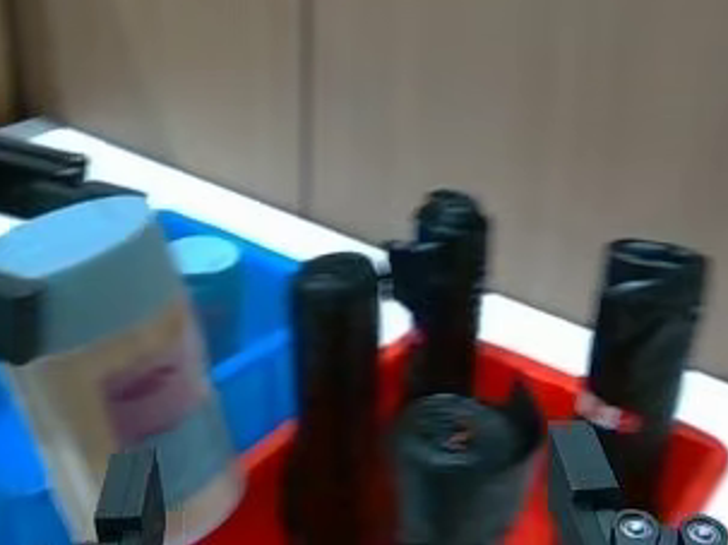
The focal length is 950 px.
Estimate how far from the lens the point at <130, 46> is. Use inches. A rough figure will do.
Approximately 34in.
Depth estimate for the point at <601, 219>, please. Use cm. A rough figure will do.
Approximately 64cm.
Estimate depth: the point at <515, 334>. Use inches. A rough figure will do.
Approximately 26in.
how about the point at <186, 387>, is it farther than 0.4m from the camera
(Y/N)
N.
